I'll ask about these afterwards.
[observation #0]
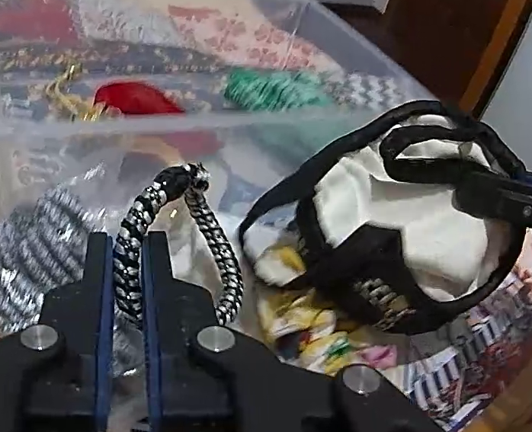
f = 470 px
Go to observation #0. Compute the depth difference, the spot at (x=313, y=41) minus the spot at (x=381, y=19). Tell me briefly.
-1945 mm.

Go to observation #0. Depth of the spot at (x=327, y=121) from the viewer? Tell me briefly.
Estimated at 211 mm.

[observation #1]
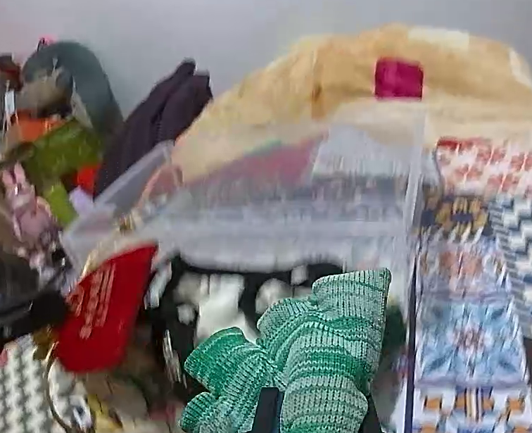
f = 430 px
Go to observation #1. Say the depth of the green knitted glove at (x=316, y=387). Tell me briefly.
It's 98 mm away.

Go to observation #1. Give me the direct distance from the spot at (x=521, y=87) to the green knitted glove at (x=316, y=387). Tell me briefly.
Just about 771 mm.

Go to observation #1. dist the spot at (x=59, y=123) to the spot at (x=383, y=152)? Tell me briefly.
Around 1575 mm.

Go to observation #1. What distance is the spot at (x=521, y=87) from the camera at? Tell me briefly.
It's roughly 663 mm from the lens.

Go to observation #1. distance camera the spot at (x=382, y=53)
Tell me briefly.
746 mm or so.

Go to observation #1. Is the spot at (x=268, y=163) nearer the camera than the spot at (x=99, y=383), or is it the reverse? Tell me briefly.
The spot at (x=99, y=383), it seems.

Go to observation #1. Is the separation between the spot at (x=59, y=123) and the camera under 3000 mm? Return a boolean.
true

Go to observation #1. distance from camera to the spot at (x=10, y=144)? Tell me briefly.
Roughly 1531 mm.

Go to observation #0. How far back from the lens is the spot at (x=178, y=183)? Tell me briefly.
The camera is 138 mm from the spot at (x=178, y=183).

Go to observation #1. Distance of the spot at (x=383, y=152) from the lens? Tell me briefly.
530 mm, roughly.

